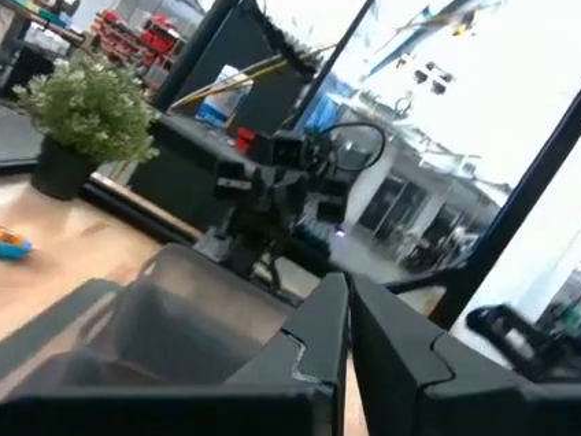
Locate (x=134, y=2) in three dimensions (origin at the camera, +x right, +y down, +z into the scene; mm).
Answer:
(-1098, -1526, 3150)

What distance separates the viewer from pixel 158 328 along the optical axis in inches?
17.26

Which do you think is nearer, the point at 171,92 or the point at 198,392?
the point at 198,392

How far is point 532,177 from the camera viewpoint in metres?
0.71

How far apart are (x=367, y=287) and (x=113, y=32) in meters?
3.37

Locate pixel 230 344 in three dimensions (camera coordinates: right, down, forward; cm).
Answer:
(-6.3, 13.4, 47.4)

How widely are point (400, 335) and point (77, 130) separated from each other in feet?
2.26

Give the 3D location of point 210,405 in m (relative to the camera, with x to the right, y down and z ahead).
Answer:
(-0.006, 0.015, 0.035)

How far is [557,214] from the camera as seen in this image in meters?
2.83

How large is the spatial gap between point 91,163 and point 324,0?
2.12 m

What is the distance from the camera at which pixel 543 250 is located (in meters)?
2.92

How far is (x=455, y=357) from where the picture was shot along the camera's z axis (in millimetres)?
64

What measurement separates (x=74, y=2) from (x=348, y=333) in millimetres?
3917

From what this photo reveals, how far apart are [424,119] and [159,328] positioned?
8.574 ft

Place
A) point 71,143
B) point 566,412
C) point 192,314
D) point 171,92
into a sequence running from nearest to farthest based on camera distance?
point 566,412, point 192,314, point 71,143, point 171,92

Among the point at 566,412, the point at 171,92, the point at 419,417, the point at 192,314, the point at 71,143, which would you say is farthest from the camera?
the point at 171,92

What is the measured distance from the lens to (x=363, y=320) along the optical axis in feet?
0.28

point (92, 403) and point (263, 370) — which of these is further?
point (263, 370)

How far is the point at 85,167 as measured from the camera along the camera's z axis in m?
0.69

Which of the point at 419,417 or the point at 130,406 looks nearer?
the point at 130,406

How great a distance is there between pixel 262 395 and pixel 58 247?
0.59 m

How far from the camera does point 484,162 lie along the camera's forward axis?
277.4 cm

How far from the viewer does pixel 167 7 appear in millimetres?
3081
